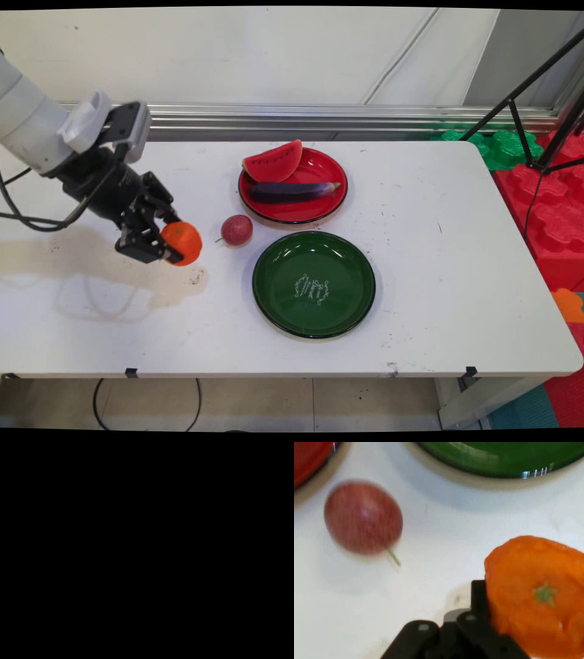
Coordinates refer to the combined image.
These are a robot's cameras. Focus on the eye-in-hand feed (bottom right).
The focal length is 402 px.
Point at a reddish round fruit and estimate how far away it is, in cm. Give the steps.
Position in the image: (363, 517)
Edges: (333, 489), (390, 546)
Size in the image = sqrt((390 - 333)^2 + (546 - 489)^2) = 81 px
Actual size: about 6.5 cm
Depth = focal length * actual size / size in the image = 402 * 6.5 / 81 = 32.3 cm
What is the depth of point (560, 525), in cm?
36.3
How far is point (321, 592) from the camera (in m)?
0.352
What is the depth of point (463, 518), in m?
0.365
